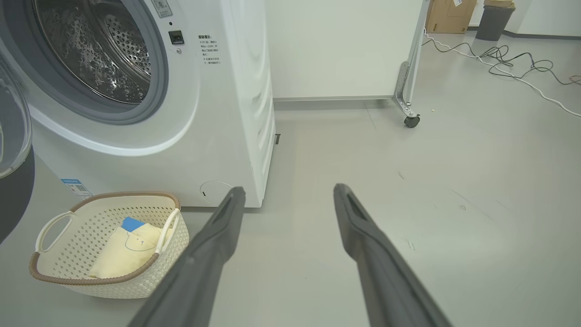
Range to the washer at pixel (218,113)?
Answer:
It's 447 millimeters away.
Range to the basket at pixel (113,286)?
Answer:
It's 408 millimeters away.
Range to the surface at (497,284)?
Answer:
It's 472 millimeters away.
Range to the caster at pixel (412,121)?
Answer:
It's 955 millimeters away.
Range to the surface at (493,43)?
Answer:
It's 2000 millimeters away.
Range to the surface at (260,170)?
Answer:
It's 628 millimeters away.
